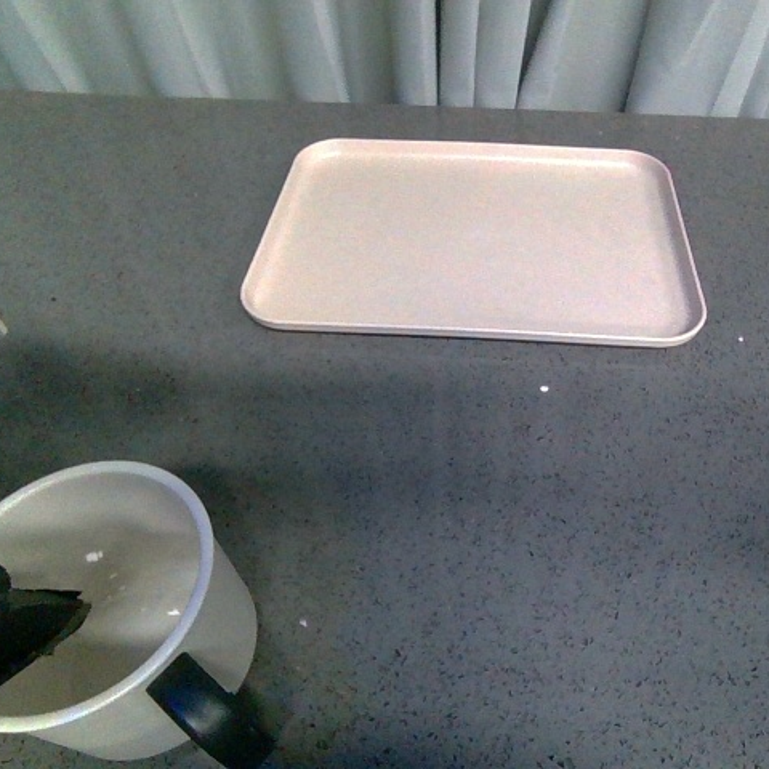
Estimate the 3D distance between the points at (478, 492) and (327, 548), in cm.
8.4
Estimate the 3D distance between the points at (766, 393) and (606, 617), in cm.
18.3
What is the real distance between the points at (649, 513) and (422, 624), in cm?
13.2
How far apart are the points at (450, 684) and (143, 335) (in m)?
0.297
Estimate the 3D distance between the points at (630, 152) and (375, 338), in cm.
31.8
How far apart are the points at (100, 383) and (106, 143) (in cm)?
29.5
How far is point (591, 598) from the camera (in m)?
0.306
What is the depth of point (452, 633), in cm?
29.3
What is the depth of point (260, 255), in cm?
45.7
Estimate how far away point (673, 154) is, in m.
0.564
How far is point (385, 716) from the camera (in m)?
0.270
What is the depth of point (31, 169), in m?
0.531
